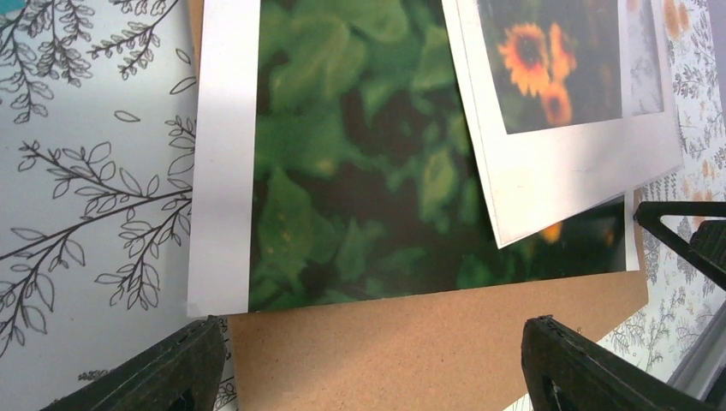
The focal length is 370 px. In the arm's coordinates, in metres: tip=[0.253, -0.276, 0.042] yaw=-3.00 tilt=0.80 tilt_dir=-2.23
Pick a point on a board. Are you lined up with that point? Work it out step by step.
Board: pixel (412, 342)
Spot straight below the gripper: (314, 317)
Offset right in the image: about 0.041 m
Offset up in the image: about -0.015 m
Image right, in the arm's axes = (cos(yaw), sin(yaw)) = (cos(-3.00), sin(-3.00)) = (-0.990, -0.141)
Image up, in the arm's axes = (-sin(yaw), cos(yaw)) = (0.141, -0.990)
Move = offset right * image right + offset up * image up = 0.041 * (-0.990, -0.141) + (-0.015) * (0.141, -0.990) = (-0.043, 0.009) m
Target = tip + move = (0.253, -0.276) + (-0.043, 0.009) = (0.210, -0.267) m
Distance to move = sqrt((-0.043)^2 + 0.009^2) = 0.044 m
Lined up (within 0.02 m)? 0.044 >= 0.02, so no
